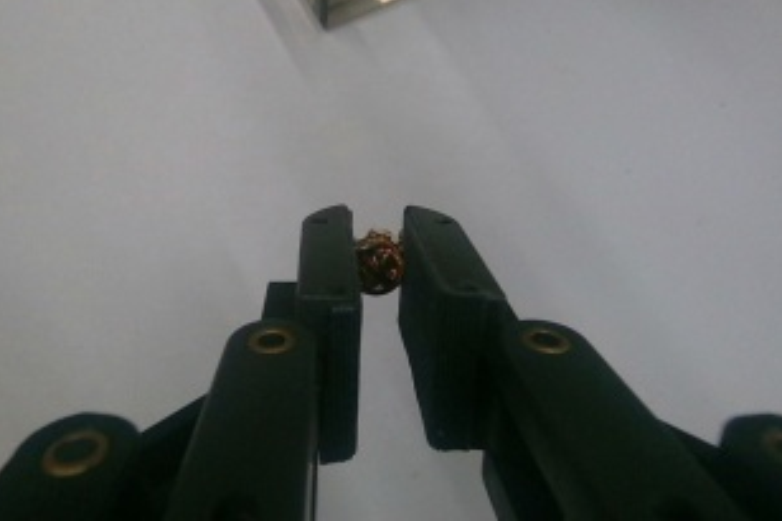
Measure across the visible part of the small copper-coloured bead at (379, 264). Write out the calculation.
True size ≈ 1.0 cm
Opposite edges: (379, 232), (379, 293)
Size in pixels = 293 − 232 = 61 px
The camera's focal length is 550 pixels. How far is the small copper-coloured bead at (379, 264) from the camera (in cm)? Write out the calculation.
Distance from the camera = focal length × true size ÷ size in pixels = 550 × 1.0 ÷ 61 = 9.0 cm
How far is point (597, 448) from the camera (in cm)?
5.3
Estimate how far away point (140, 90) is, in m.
0.181
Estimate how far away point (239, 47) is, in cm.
18.9
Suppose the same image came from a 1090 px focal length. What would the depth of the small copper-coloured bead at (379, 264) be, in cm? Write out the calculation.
Distance from the camera = focal length × true size ÷ size in pixels = 1090 × 1.0 ÷ 61 = 17.9 cm
